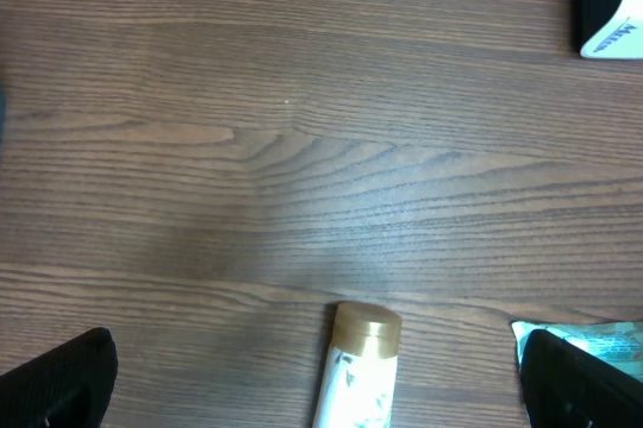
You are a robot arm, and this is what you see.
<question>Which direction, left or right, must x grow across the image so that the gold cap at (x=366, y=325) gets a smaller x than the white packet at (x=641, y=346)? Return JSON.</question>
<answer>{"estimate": "right"}</answer>
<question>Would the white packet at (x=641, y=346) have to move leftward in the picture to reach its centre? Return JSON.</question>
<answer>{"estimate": "yes"}</answer>
